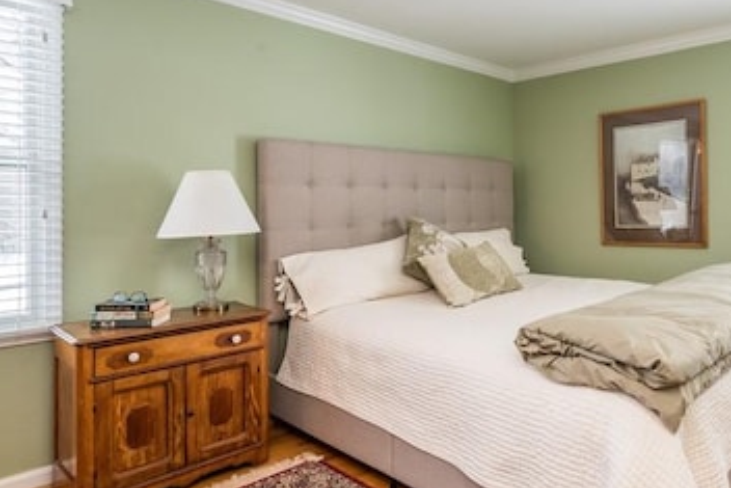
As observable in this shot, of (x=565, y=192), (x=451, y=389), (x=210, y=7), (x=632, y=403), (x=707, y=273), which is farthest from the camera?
(x=565, y=192)

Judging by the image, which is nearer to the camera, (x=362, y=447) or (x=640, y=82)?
(x=362, y=447)

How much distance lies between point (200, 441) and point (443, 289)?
4.16 feet

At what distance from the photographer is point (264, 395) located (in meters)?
2.64

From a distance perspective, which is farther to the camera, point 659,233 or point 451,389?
point 659,233

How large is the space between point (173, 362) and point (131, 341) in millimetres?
184

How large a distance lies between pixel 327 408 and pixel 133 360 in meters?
0.83

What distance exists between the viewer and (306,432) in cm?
286

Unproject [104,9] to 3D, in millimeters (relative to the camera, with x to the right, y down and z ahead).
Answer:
(-1133, -1079, 2626)

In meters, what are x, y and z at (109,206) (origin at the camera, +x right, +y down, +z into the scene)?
(-1.10, -0.19, 2.69)

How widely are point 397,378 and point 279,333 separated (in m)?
1.15

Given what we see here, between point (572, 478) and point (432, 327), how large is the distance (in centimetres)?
94

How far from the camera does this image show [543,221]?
4080 mm

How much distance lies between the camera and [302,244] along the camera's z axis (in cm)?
310

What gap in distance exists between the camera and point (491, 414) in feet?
5.71

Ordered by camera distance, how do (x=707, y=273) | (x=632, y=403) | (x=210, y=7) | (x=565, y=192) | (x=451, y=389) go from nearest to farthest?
(x=632, y=403) → (x=451, y=389) → (x=707, y=273) → (x=210, y=7) → (x=565, y=192)

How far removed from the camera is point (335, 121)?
333cm

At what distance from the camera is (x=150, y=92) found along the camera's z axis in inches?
108

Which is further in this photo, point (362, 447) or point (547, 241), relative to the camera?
point (547, 241)

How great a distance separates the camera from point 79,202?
262 centimetres

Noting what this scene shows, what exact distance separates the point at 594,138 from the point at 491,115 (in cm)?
89

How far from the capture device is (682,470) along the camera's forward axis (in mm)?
1335

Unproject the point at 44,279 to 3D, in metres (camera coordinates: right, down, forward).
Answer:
(-1.29, 0.13, 2.59)
